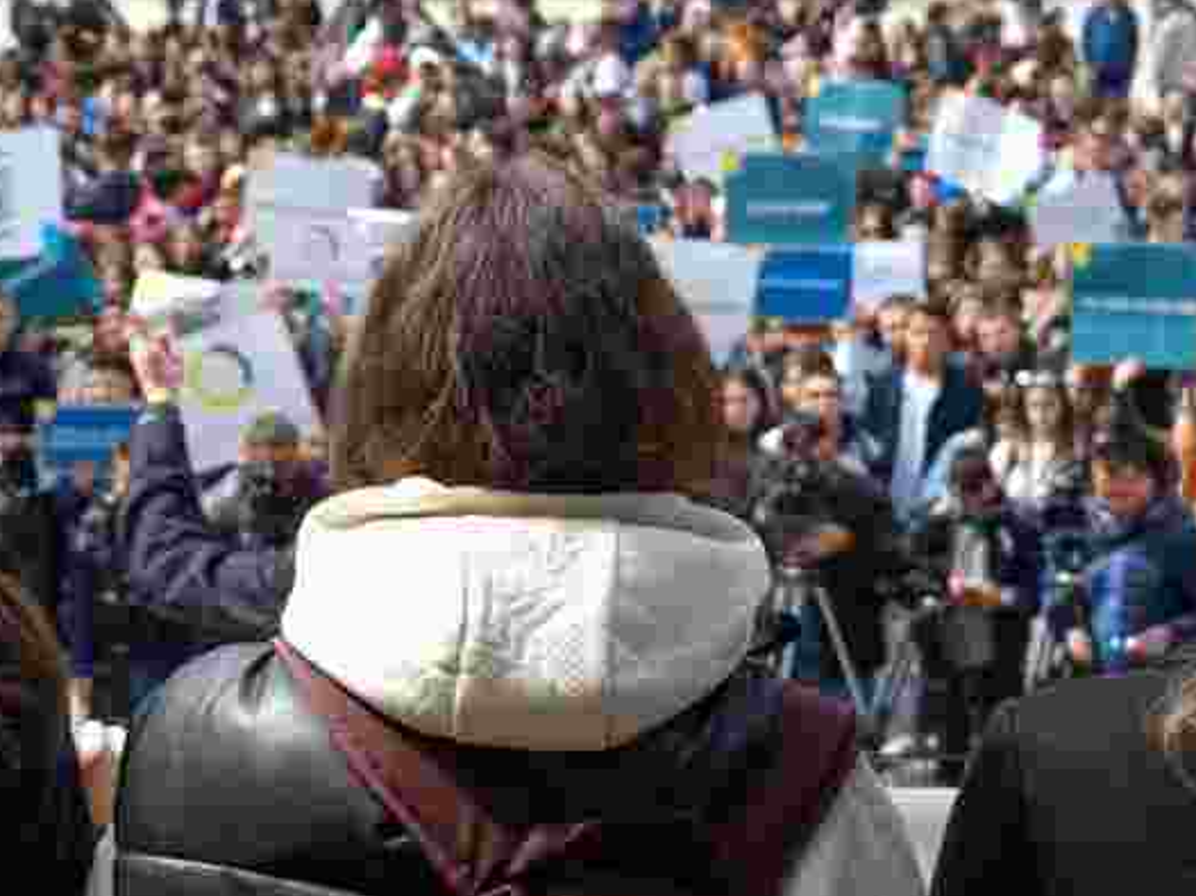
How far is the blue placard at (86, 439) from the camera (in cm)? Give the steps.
Edges: (37, 435), (129, 435)
Actual span ≈ 28.5 cm
Span in the image = 129 − 37 = 92 px
Focal length ≈ 2650 px
Depth = focal length × actual span ÷ span in the image = 2650 × 28.5 ÷ 92 = 820.9 cm
